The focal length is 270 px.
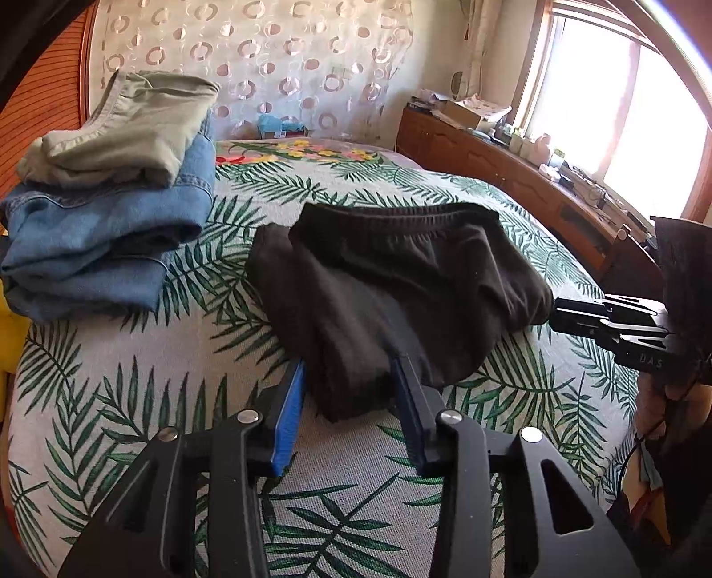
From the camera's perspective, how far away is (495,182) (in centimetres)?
133.0

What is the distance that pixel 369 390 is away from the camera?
0.392ft

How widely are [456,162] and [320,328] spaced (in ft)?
6.018

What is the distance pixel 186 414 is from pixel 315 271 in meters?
0.102

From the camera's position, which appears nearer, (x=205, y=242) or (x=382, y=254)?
(x=382, y=254)

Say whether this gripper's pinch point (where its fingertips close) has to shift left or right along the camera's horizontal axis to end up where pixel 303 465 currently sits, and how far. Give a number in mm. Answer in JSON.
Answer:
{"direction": "left", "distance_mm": 21}

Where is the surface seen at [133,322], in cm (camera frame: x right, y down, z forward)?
(-14.0, 1.5, 13.8)

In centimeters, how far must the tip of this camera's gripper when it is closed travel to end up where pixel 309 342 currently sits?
2.4

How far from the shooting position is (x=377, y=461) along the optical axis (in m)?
0.118

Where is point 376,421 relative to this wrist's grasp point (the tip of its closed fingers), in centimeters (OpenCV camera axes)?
(1.4, 2.9, 0.2)

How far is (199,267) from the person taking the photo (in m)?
0.181

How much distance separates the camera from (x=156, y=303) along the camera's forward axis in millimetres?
146

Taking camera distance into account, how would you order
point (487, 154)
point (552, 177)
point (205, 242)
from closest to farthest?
point (205, 242) → point (552, 177) → point (487, 154)

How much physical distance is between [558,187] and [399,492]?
1535mm

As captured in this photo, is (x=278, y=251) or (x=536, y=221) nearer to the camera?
(x=278, y=251)

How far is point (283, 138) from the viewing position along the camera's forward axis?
120.9 centimetres

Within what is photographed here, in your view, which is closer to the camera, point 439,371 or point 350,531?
point 350,531

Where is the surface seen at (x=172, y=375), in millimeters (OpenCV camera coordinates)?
(-97, 42, 124)

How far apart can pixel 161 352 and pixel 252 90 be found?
1.988 meters

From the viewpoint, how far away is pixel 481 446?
6.1 cm

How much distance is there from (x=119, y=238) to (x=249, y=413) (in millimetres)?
133

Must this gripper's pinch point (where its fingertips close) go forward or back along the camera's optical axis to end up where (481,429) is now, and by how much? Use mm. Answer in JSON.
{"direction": "back", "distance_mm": 63}

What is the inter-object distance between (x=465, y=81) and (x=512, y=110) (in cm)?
44.3

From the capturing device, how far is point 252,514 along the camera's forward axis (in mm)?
44

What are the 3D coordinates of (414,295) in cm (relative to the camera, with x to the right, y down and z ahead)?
(3.7, -0.2, 15.3)

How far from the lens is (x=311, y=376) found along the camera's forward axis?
0.135 meters

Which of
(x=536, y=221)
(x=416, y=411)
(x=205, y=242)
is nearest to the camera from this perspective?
(x=416, y=411)
